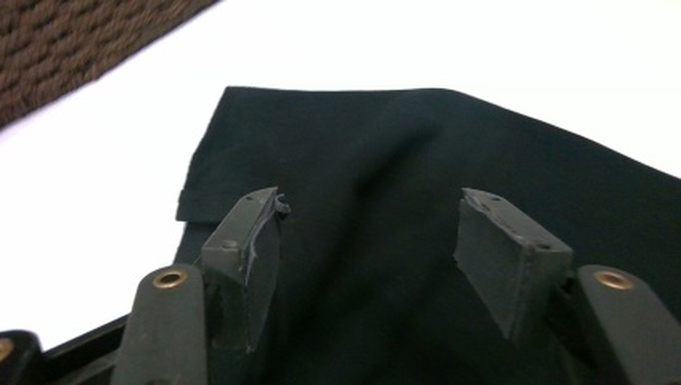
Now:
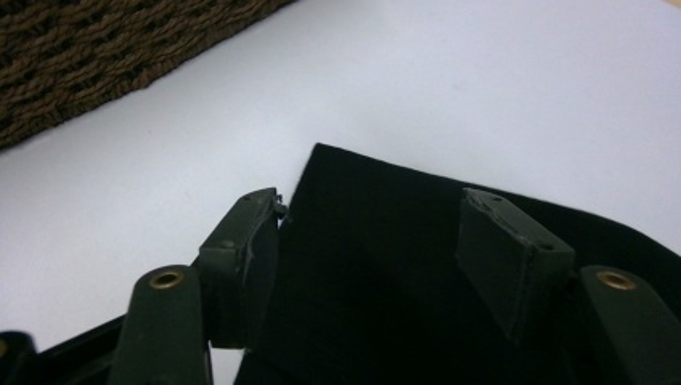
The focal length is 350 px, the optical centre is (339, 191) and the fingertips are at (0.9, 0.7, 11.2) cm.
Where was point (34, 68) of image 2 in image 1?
[1, 62]
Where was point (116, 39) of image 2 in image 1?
[66, 38]
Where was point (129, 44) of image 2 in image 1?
[77, 42]
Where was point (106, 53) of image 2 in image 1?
[60, 50]
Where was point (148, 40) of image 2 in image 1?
[93, 39]
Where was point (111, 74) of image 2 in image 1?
[66, 67]
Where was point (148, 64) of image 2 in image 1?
[96, 59]
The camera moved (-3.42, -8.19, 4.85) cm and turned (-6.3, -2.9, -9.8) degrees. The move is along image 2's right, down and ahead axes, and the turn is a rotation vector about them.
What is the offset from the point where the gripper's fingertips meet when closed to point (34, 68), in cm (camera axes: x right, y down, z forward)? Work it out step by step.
In image 1: (1, 62)
Lens distortion: small
With the camera's turn undone = (1, 62) rotated by (6.3, 2.9, 9.8) degrees = (46, -33)
Shift in y = -33 - 68 = -101 px
Pixels from centre = -33 - 191 = -224 px
Depth = (focal length * move down - pixels from centre * move ahead) / shift = (350 * (-8.19) - (-224) * 4.85) / (-101) = (-2866.5 - (-1086.4)) / (-101) = -1780.1 / (-101) = 17.6 cm
Right of the camera ~ -15.5 cm
Down from the camera ~ -6.3 cm
Offset = (right, down, depth) - fingertips = (-15.5, -6.3, 17.6) - (0.9, 0.7, 11.2) = (-16.4, -7.0, 6.4) cm
Would the fingertips close on that exact spot? no
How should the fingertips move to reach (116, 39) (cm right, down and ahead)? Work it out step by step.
In image 1: (66, 38)
Lens distortion: small
With the camera's turn undone = (66, 38) rotated by (6.3, 2.9, 9.8) degrees = (111, -49)
Shift in y = -49 - 39 = -88 px
Pixels from centre = -49 - 191 = -240 px
Depth = (focal length * move down - pixels from centre * move ahead) / shift = (350 * (-8.19) - (-240) * 4.85) / (-88) = (-2866.5 - (-1164)) / (-88) = -1702.5 / (-88) = 19.3 cm
Right of the camera ~ -12.4 cm
Down from the camera ~ -8.6 cm
Offset = (right, down, depth) - fingertips = (-12.4, -8.6, 19.3) - (0.9, 0.7, 11.2) = (-13.3, -9.3, 8.1) cm
Would the fingertips close on that exact spot? no
